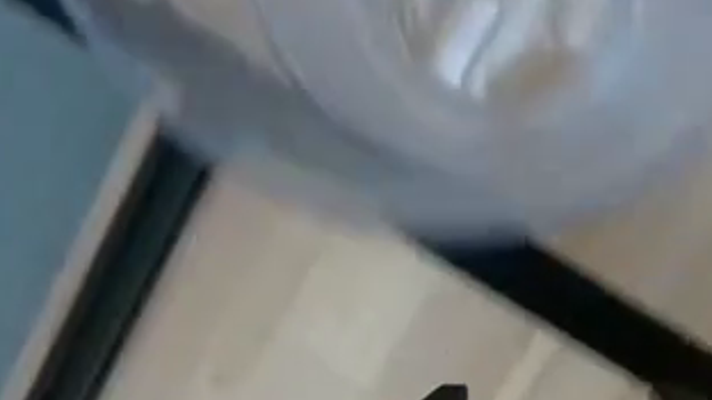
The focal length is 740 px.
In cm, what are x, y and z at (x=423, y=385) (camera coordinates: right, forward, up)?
(2.9, 30.9, -7.9)

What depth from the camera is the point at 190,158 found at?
0.321 m

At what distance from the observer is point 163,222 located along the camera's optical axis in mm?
326

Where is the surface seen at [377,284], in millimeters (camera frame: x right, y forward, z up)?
(10, 311, -35)

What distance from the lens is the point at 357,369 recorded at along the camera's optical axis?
31.6 cm

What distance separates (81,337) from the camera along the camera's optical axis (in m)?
0.344

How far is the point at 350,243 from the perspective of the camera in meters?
0.312

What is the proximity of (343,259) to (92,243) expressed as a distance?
0.356ft

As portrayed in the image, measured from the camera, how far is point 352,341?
1.035 ft

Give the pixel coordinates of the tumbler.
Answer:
[468, 8]

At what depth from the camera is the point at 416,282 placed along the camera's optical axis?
307 millimetres

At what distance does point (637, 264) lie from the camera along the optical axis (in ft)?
0.927
